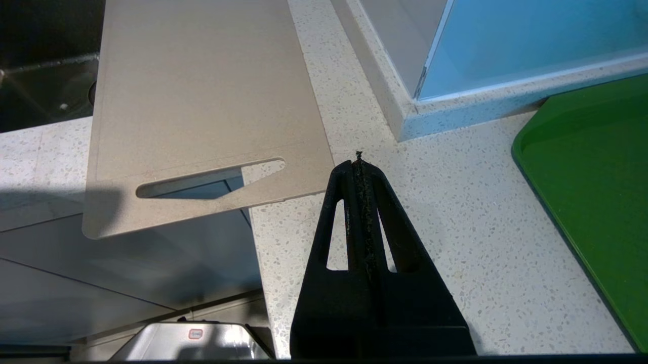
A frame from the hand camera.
Camera-to-surface at [498, 98] range? I need it in millimeters. Answer: Measured from the camera, the surface at [498, 98] is 335 mm away.
What's the depth of the surface at [148, 37] in this frame? I need it in millimeters. Answer: The distance between the lens and the surface at [148, 37] is 443 mm.
Depth reading at the surface at [195, 326]? I need it in millimeters. Answer: The surface at [195, 326] lies at roughly 919 mm from the camera.
Looking at this photo, what's the depth of the surface at [92, 21]? I need it in millimeters. Answer: The camera sees the surface at [92, 21] at a depth of 721 mm.
Camera distance of the surface at [115, 286]? I need it in millimeters. Answer: The z-distance from the camera to the surface at [115, 286] is 618 mm.
Range to the surface at [326, 171]? I need it in millimeters. Answer: From where the picture was taken, the surface at [326, 171] is about 338 mm away.
Report the depth value at the surface at [276, 201]. I need it in millimeters. Answer: Relative to the camera, the surface at [276, 201] sits at a depth of 327 mm.
